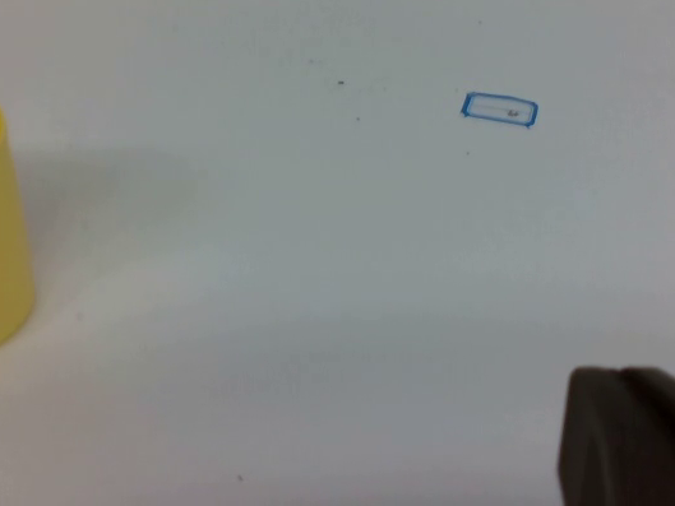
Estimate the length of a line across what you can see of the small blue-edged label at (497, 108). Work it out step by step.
True span ≈ 3.7 cm
Endpoints: (463, 102), (536, 115)
Span in pixels = √((536 − 463)² + (115 − 102)²) = 74 px
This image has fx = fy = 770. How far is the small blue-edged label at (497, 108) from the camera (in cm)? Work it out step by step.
Depth = focal length × true span / span in pixels = 770 × 3.7 / 74 = 38.5 cm
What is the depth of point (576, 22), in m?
0.456
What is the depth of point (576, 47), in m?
0.435
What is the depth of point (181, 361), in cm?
28.1
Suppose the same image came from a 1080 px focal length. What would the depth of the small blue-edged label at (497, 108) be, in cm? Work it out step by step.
Depth = focal length × true span / span in pixels = 1080 × 3.7 / 74 = 54.0 cm
